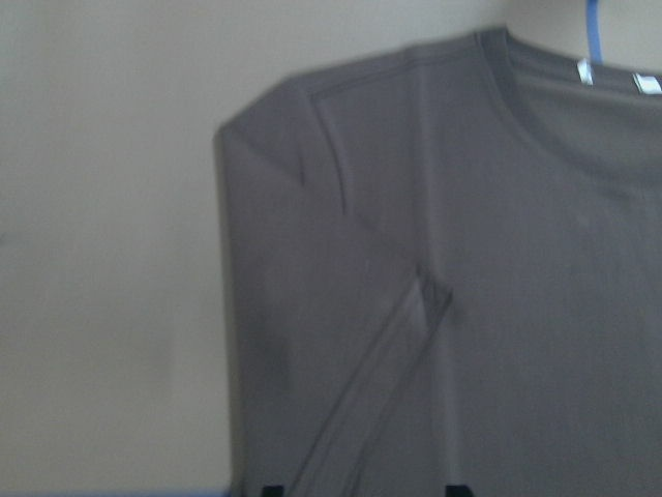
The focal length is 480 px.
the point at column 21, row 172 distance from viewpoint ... 0.23 meters
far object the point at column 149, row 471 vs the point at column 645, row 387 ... the point at column 645, row 387
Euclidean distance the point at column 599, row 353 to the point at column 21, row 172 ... 0.32 meters
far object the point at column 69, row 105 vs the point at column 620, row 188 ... the point at column 620, row 188
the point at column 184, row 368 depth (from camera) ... 0.23 meters
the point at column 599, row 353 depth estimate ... 0.27 meters
